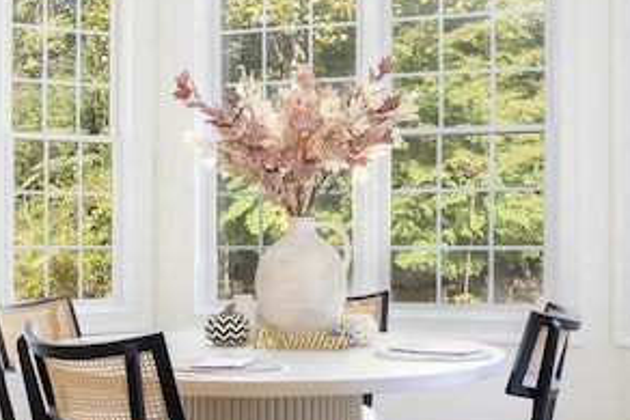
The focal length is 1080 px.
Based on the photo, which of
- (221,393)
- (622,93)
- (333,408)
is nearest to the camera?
(221,393)

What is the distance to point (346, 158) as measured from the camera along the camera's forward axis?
10.7 feet

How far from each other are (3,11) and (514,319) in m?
2.67

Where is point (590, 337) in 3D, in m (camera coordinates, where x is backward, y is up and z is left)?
(-4.56, -0.53, -1.14)

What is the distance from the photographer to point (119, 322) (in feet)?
16.8

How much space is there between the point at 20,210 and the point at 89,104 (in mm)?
613

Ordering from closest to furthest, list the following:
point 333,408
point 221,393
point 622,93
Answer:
point 221,393 → point 333,408 → point 622,93

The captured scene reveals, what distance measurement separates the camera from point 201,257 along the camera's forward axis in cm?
522

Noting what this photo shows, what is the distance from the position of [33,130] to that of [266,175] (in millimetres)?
2084

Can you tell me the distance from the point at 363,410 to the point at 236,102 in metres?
1.06

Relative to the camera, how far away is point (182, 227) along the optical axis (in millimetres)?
5196

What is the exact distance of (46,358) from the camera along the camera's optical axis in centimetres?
257

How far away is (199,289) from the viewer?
17.0 feet

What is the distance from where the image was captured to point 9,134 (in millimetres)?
4870

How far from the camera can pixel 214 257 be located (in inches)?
207

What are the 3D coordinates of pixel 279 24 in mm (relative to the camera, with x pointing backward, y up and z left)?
(-5169, 893, 173)

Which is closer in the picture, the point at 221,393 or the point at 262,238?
the point at 221,393

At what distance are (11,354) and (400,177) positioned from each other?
6.51 feet

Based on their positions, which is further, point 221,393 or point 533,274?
point 533,274

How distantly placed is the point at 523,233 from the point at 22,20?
98.3 inches

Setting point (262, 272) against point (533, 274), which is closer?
point (262, 272)

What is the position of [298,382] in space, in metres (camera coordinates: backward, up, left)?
(-2.62, -0.42, 0.04)

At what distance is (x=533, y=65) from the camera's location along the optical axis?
4.76m
